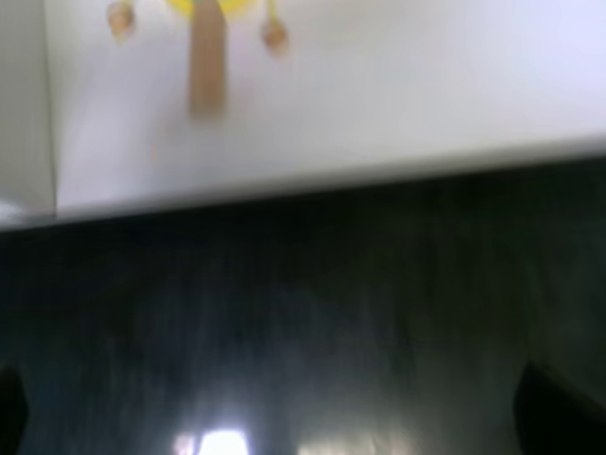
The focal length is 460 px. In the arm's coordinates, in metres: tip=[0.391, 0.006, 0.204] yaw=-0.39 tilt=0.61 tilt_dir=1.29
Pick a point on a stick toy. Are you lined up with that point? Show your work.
Stick toy: pixel (203, 38)
Going straight down, the gripper lands at: (266, 318)
Gap right in the image ≈ -0.032 m
Gap up in the image ≈ 0.140 m
Image right, in the arm's axes = (cos(yaw), sin(yaw)) = (cos(-0.39), sin(-0.39)) = (0.925, -0.380)
Image up, in the arm's axes = (-sin(yaw), cos(yaw)) = (0.380, 0.925)
Move = gap right × image right + gap up × image up = -0.032 × (0.925, -0.380) + 0.140 × (0.380, 0.925) = (0.024, 0.142) m
Goal = tip + move = (0.391, 0.006) + (0.024, 0.142) = (0.415, 0.148) m
Distance to move = √(0.024² + 0.142²) = 0.144 m
Lined up (within 0.02 m)? 0.144 ≥ 0.02, so no
